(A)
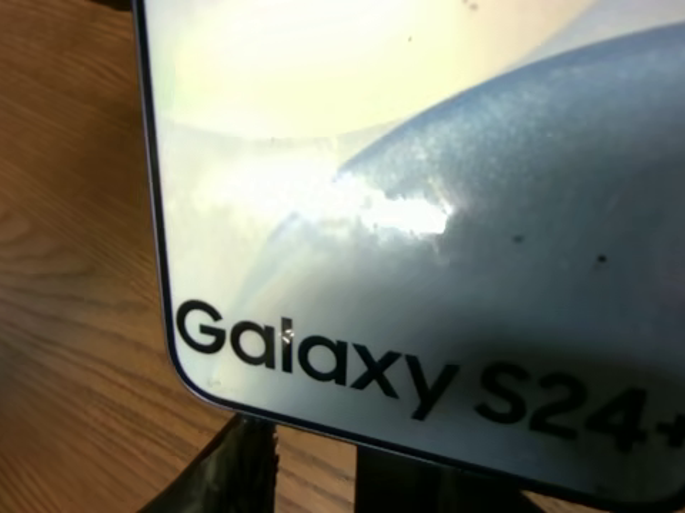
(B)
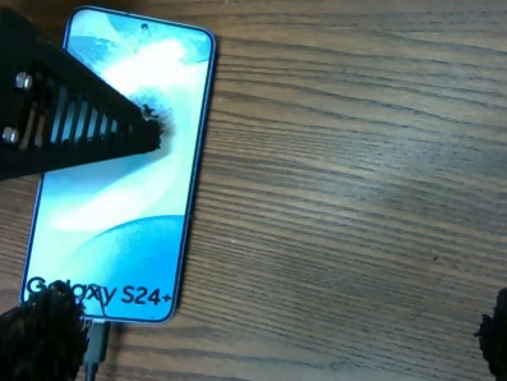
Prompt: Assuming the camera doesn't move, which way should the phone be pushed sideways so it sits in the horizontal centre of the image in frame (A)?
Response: Left

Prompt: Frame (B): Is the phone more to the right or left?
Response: Left

